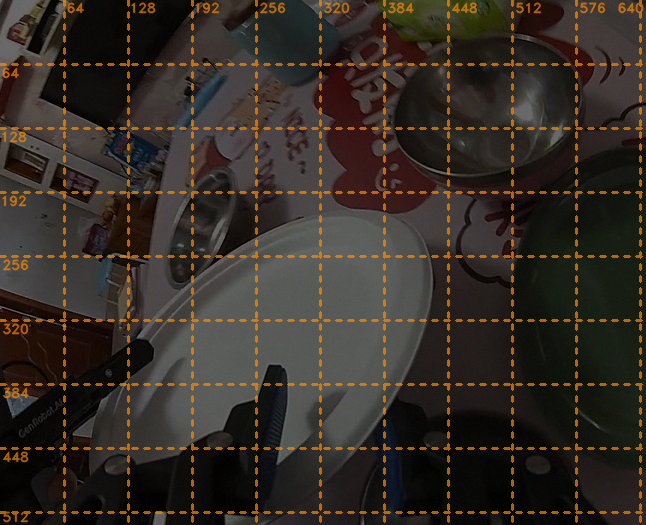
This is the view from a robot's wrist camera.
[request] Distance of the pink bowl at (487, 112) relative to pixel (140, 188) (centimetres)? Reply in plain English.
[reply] It comes to 248.7 centimeters.
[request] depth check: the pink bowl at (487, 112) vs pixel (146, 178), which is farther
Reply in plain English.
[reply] The more distant is pixel (146, 178).
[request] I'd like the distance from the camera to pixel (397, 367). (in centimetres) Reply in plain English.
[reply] Approximately 10.2 centimeters.
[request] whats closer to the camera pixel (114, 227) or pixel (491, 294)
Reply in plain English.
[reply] Pretty sure it's pixel (491, 294).
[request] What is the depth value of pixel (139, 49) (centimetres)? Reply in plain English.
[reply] 153.0 centimeters or so.
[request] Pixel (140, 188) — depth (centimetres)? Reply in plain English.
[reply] 218.5 centimeters.
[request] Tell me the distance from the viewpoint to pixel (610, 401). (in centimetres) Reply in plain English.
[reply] About 11.9 centimeters from the camera.
